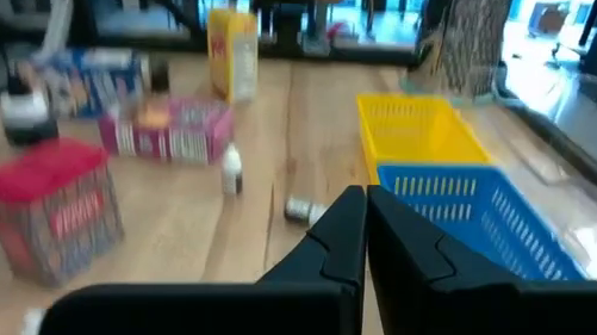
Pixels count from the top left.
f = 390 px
What distance is the pink Raisin Bran carton at column 48, row 196 from the robot's fingertips? [inches] Return JSON.
Answer:
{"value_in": 8.9}
